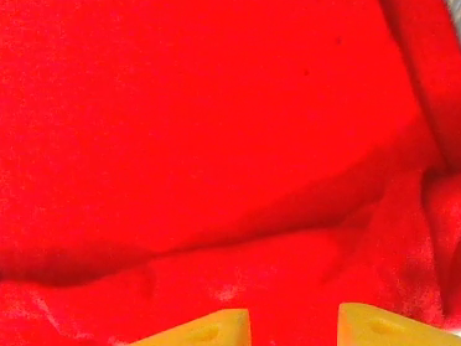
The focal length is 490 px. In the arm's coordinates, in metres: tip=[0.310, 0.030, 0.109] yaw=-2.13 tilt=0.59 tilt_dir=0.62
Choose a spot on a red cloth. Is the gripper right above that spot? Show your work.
Red cloth: pixel (184, 94)
Going straight down, the gripper lands at: (409, 214)
Error right in the picture ≈ -0.113 m
Error up in the picture ≈ 0.030 m
Picture right, in the arm's axes = (cos(yaw), sin(yaw)) = (cos(-2.13), sin(-2.13)) = (-0.531, -0.848)
Picture up, in the arm's axes = (-sin(yaw), cos(yaw)) = (0.848, -0.531)
Move = error right · picture right + error up · picture up = -0.113 · (-0.531, -0.848) + 0.030 · (0.848, -0.531) = (0.085, 0.080) m
Target = tip + move = (0.310, 0.030) + (0.085, 0.080) = (0.395, 0.110) m
Distance to move = √(0.085² + 0.080²) = 0.117 m
Lined up (within 0.02 m)? 0.117 ≥ 0.02, so no
